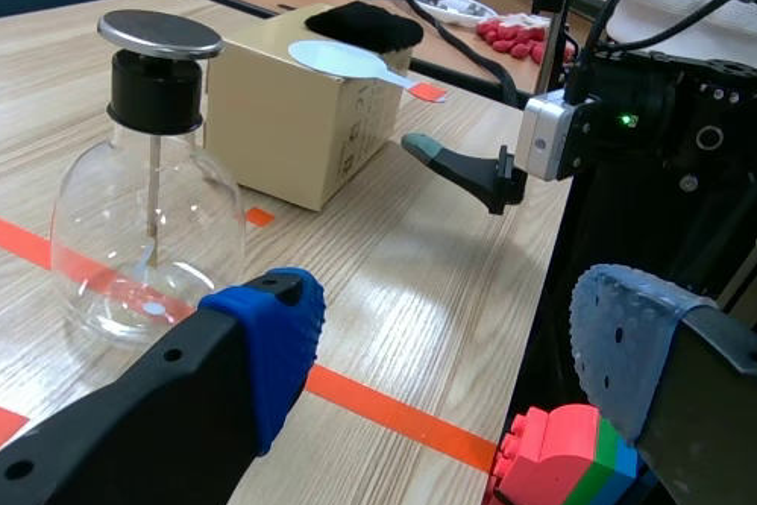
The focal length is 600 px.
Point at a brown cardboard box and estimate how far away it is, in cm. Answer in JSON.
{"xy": [293, 129], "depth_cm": 41.5}
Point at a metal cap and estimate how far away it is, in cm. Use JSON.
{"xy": [150, 34], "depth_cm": 23.9}
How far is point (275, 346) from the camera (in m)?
0.11
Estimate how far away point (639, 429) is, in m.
0.11
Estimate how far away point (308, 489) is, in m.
0.27
